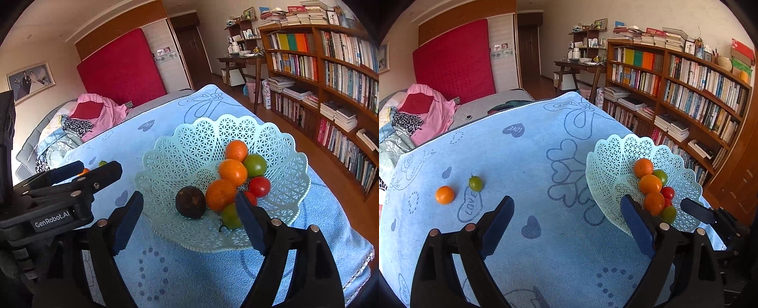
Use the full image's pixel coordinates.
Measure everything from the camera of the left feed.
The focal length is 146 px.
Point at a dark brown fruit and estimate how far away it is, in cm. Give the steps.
Pixel: (191, 202)
Endpoints: (190, 185), (190, 218)
Size in pixels = 218 - 185 = 33 px
Actual size ≈ 4.0 cm
Distance from the camera = focal length · actual size / size in pixels = 146 · 4.0 / 33 = 17.7 cm
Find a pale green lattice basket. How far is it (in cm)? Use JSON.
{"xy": [185, 151], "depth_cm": 24.7}
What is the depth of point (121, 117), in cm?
194.5
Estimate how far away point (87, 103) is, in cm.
164.1
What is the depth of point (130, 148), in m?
0.38
